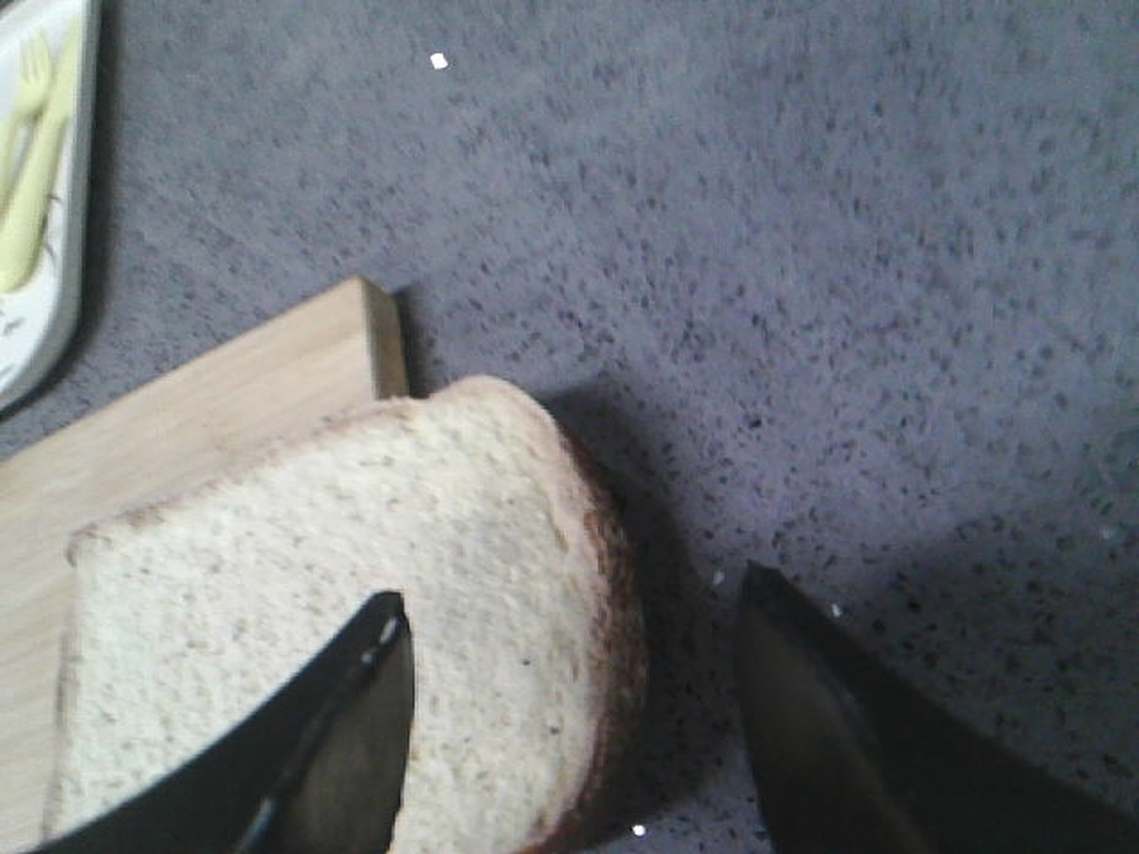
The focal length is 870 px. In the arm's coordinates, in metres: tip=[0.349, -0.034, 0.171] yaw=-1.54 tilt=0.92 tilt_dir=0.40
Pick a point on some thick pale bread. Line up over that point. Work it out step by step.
Thick pale bread: pixel (452, 499)
Going straight down, the gripper lands at: (740, 715)
Gap right in the picture ≈ -0.047 m
Gap up in the picture ≈ 0.041 m
Picture right, in the arm's axes = (cos(yaw), sin(yaw)) = (cos(-1.54), sin(-1.54)) = (0.031, -1.000)
Picture up, in the arm's axes = (-sin(yaw), cos(yaw)) = (1.000, 0.031)
Move = gap right × picture right + gap up × picture up = -0.047 × (0.031, -1.000) + 0.041 × (1.000, 0.031) = (0.040, 0.048) m
New position = tip + move = (0.349, -0.034) + (0.040, 0.048) = (0.389, 0.014) m
Length of the move = √(0.040² + 0.048²) = 0.062 m
Lined up before the move (within 0.02 m)? 0.062 ≥ 0.02, so no
